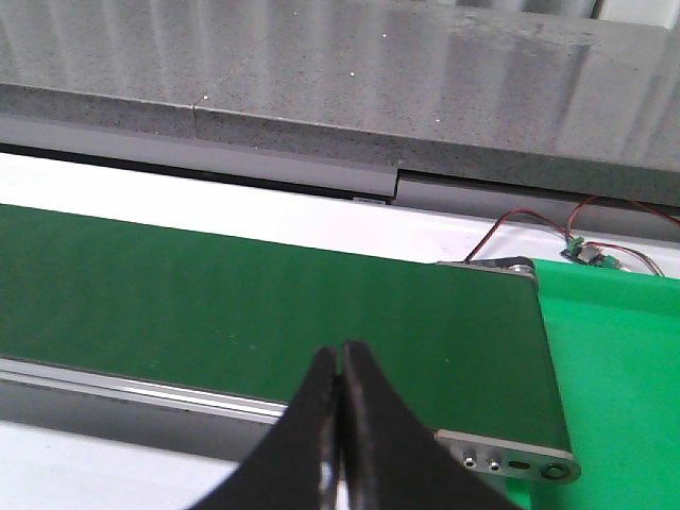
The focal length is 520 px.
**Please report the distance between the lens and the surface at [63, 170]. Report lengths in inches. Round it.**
That's 25 inches.

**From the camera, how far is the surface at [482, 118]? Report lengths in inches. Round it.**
It's roughly 23 inches from the lens.

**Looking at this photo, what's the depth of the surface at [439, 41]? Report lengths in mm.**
The depth is 819 millimeters.

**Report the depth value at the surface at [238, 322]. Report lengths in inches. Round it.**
The camera is 14 inches from the surface at [238, 322].

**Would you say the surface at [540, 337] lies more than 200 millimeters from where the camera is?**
yes

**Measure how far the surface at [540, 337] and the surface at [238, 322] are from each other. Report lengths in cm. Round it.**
That's roughly 21 centimeters.

